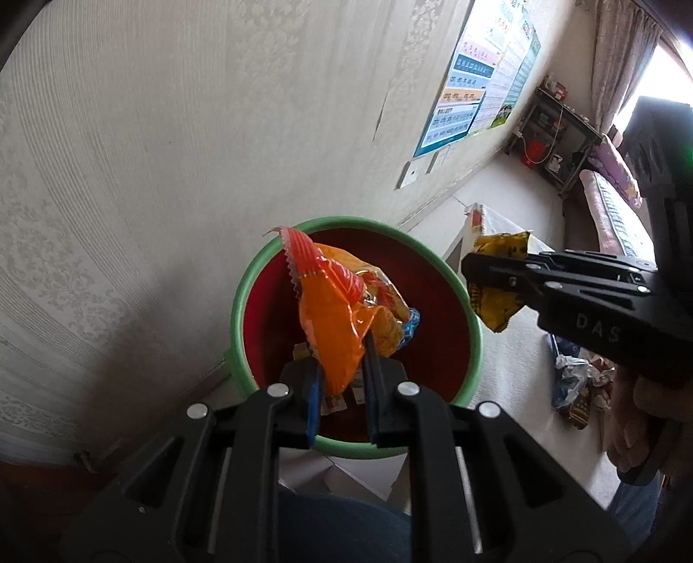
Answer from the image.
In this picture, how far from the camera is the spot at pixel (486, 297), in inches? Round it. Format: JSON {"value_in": 6}
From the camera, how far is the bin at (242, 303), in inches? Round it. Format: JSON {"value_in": 9}
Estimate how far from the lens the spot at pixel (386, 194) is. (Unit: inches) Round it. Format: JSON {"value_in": 24}
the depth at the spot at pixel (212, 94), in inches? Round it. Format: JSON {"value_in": 7}
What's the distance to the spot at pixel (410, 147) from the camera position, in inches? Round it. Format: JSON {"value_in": 21}
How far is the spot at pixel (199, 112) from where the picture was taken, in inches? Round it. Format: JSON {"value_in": 7}
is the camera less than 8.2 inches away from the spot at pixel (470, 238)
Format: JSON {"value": false}
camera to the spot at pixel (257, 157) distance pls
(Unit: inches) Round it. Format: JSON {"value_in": 10}
